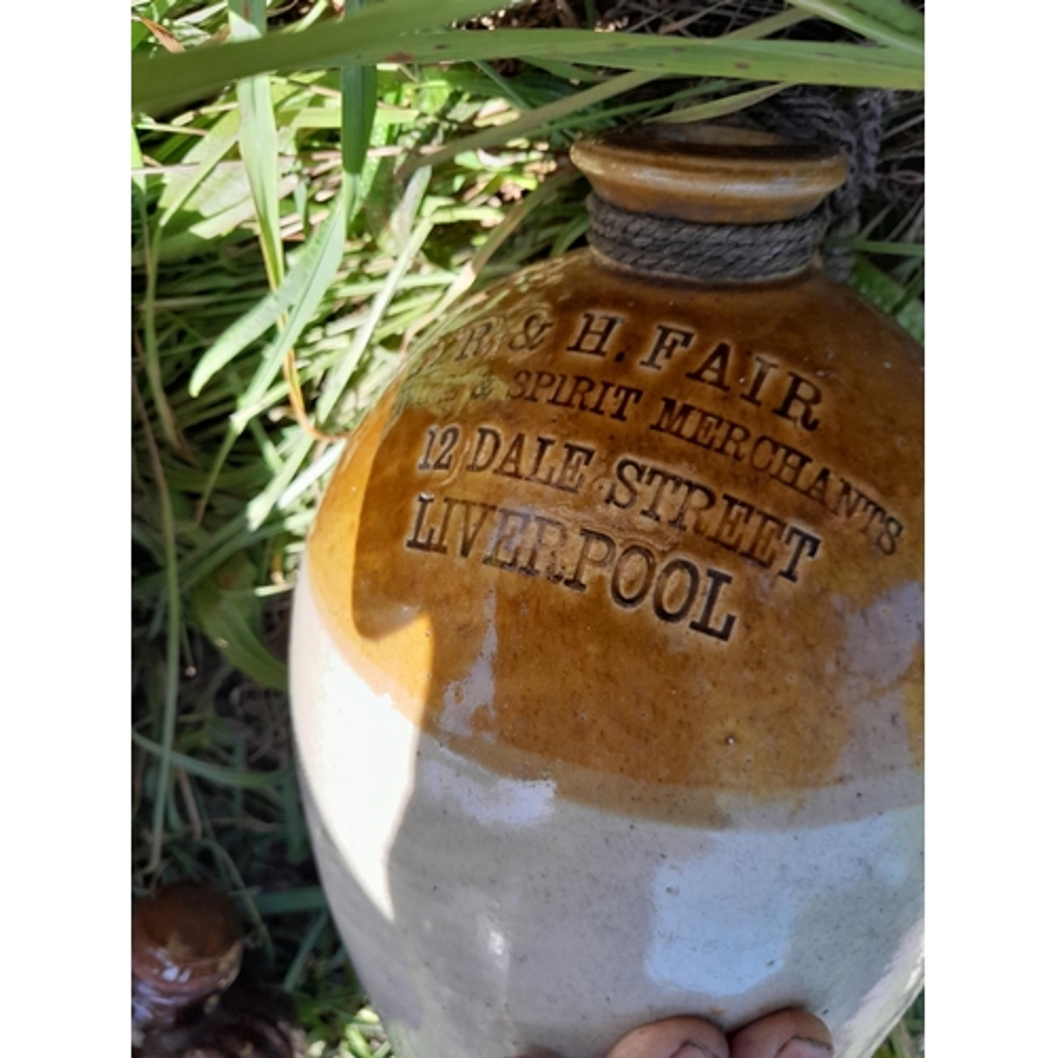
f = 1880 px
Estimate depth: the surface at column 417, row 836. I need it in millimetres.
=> 456 millimetres
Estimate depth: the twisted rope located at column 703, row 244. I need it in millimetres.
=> 466 millimetres
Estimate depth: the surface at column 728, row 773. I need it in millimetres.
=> 432 millimetres
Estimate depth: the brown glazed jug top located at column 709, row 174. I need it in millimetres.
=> 454 millimetres
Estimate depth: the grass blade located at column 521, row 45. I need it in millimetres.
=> 411 millimetres
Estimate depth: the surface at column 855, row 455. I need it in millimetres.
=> 451 millimetres
